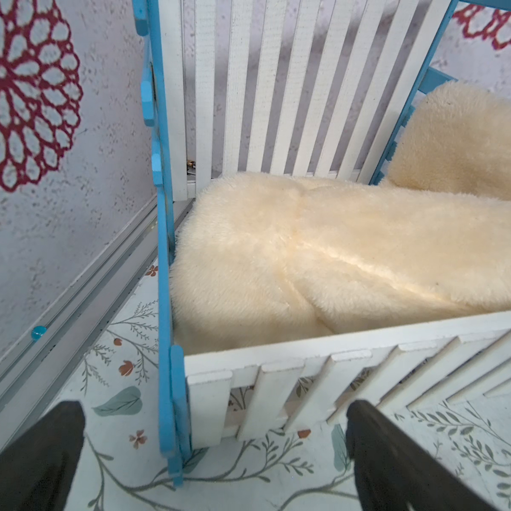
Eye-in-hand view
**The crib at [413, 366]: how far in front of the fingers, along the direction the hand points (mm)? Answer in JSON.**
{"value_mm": 41}

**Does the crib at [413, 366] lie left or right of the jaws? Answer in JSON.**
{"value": "right"}

